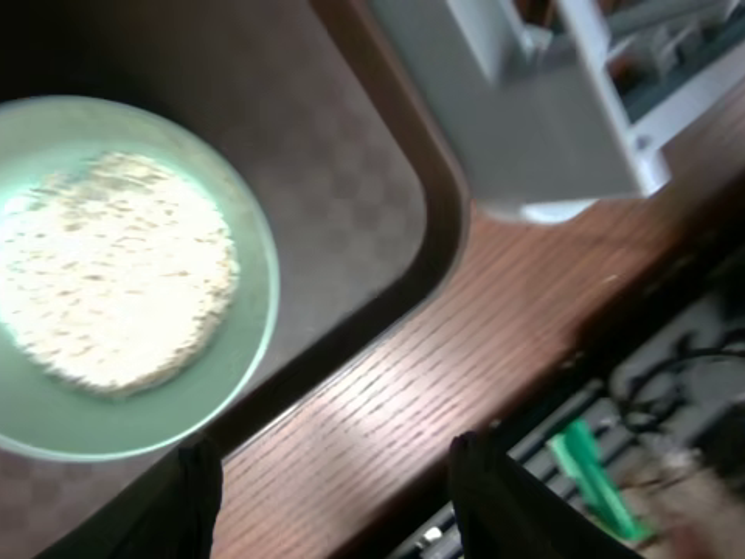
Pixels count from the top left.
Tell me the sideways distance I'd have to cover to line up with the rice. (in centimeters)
left by 8.5 cm
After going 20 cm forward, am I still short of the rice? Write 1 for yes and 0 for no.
0
